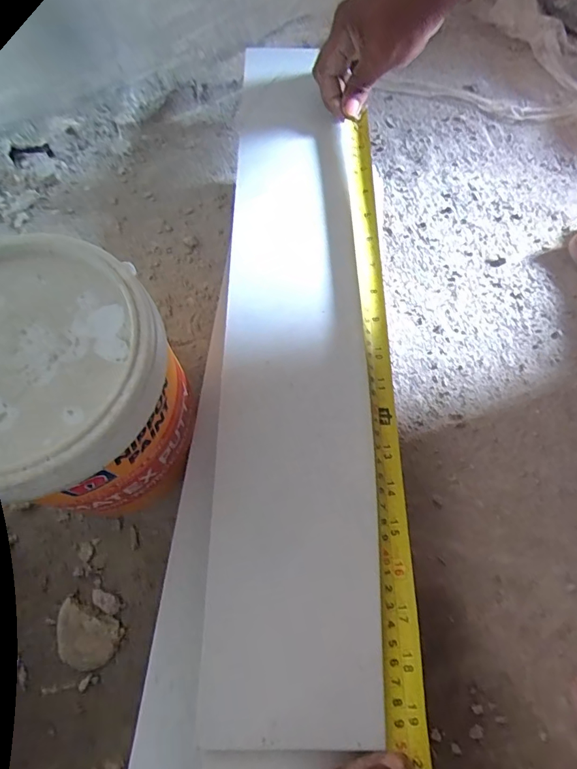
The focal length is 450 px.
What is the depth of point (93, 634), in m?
0.331
